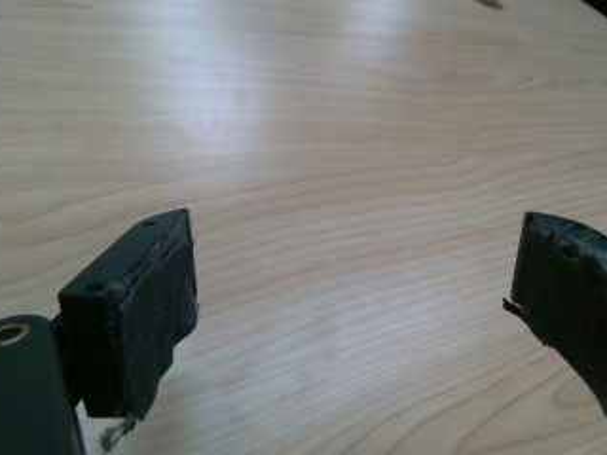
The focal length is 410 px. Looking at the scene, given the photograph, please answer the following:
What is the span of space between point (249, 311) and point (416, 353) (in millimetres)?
63

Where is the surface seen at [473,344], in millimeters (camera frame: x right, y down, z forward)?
(67, 46, 161)

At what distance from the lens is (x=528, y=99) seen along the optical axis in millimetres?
324

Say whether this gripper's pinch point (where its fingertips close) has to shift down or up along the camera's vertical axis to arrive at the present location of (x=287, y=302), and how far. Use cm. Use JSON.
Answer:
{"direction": "down", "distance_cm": 2.0}

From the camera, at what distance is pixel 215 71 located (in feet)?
0.76

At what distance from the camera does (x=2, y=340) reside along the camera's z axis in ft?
0.21

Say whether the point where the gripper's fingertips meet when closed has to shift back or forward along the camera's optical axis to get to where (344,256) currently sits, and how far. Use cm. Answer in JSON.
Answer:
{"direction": "forward", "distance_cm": 5.8}

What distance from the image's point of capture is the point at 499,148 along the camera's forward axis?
0.26m

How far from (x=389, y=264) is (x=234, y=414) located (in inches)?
3.45

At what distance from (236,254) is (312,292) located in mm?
32

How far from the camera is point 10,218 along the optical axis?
0.472ft

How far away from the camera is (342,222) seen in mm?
184

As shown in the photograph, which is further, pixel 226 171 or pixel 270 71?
pixel 270 71

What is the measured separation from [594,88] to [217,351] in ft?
1.42

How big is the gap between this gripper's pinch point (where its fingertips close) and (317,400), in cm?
5.2

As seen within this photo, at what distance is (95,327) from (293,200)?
12.6 centimetres

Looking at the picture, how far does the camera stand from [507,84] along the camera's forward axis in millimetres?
333

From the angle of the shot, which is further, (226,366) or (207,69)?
(207,69)

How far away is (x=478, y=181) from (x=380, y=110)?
2.86 inches

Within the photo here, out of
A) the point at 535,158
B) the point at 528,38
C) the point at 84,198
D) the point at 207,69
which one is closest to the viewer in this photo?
the point at 84,198

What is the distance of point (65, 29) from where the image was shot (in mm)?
220

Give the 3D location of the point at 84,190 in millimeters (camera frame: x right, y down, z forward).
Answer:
(-84, -14, 159)

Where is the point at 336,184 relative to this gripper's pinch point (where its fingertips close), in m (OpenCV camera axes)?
(0.004, -0.028, 0.085)

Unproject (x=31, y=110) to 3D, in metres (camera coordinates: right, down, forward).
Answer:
(-0.116, -0.050, 0.177)

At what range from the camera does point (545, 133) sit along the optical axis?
0.963 feet

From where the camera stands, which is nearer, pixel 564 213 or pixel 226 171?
pixel 226 171

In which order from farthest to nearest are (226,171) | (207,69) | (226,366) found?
(207,69)
(226,171)
(226,366)
